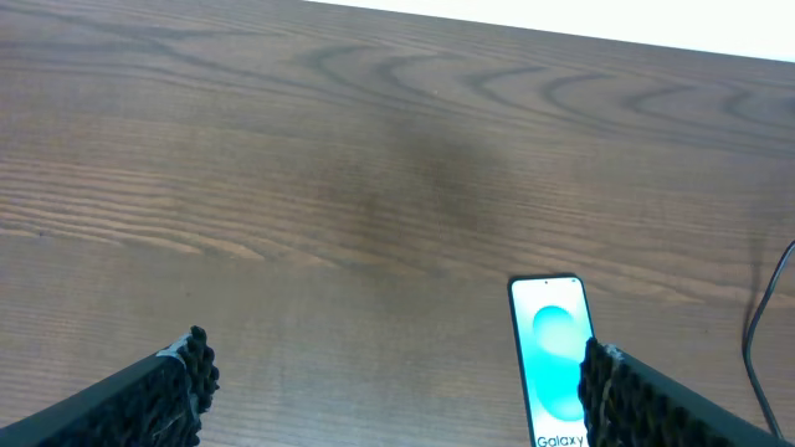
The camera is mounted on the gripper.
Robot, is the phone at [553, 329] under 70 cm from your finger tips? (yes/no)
yes
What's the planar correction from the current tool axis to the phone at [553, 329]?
right: 14.6 cm, down: 18.7 cm
